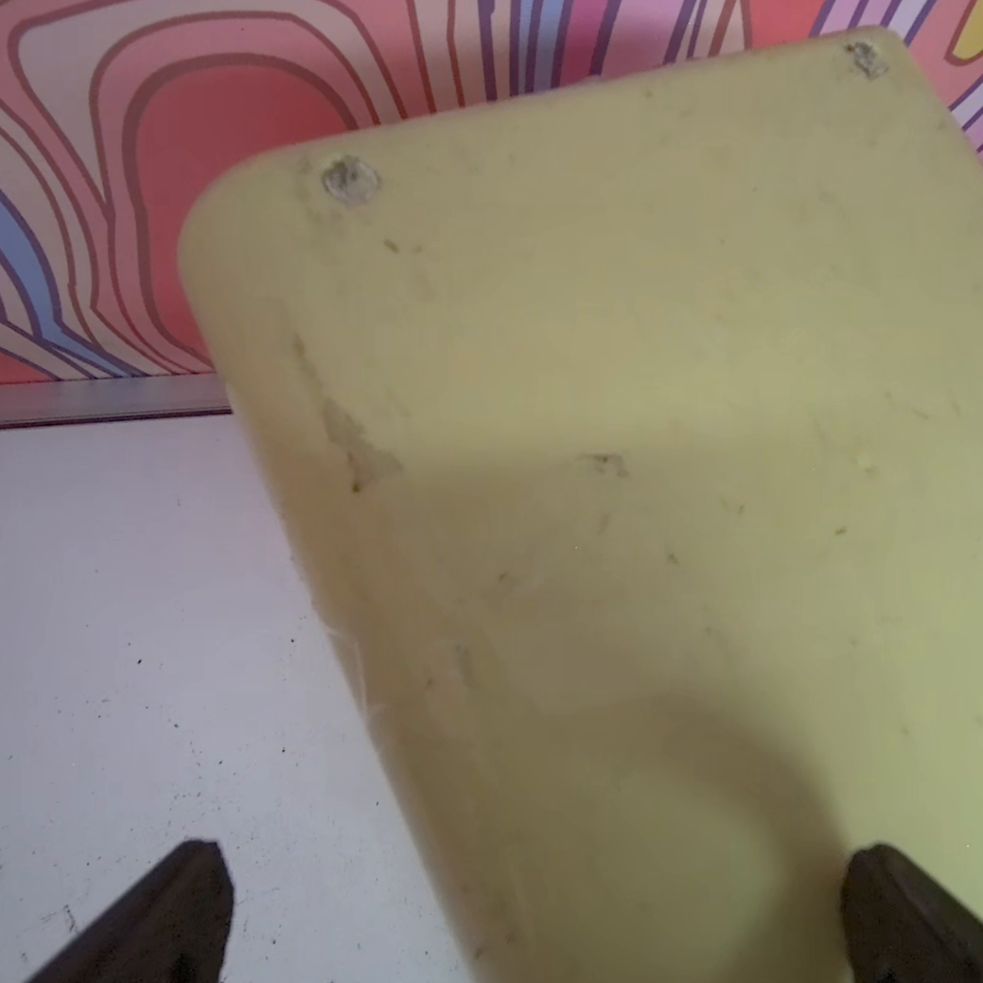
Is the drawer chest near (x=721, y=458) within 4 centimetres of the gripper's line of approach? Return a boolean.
False
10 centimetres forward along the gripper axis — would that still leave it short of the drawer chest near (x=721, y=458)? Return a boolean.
False
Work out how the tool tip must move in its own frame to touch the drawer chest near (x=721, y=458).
Right 3.0 centimetres, up 4.7 centimetres, forward 4.3 centimetres
